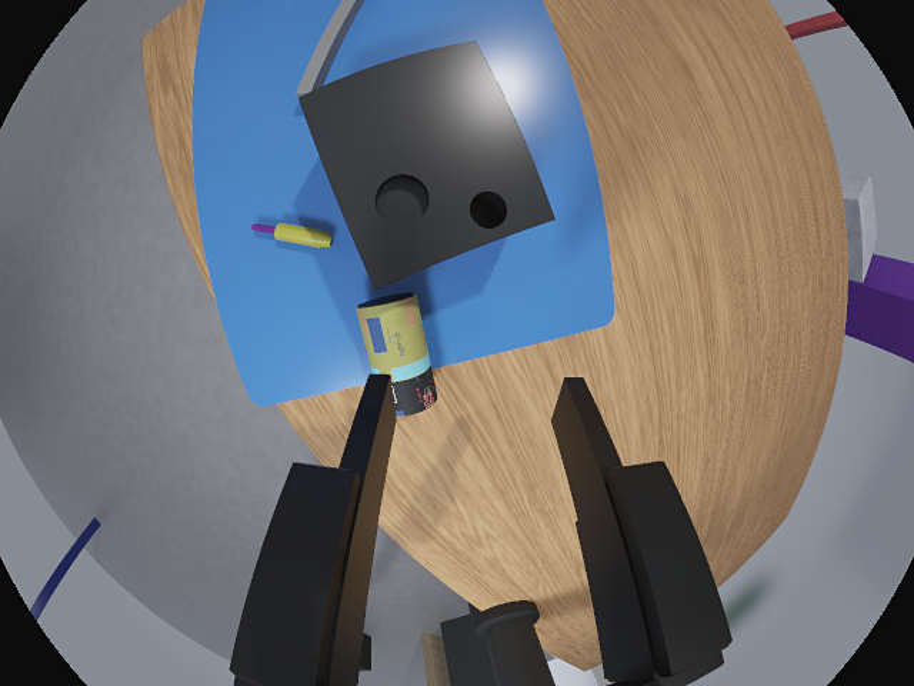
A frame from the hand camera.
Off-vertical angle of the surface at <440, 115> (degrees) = 90
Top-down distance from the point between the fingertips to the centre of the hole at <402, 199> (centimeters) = 8.0
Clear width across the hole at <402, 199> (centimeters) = 2.1
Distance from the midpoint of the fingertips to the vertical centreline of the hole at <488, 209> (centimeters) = 7.2
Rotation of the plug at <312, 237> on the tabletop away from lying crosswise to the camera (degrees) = 16
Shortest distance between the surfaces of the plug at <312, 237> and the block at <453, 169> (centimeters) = 1.7
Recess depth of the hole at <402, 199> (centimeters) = 0.7
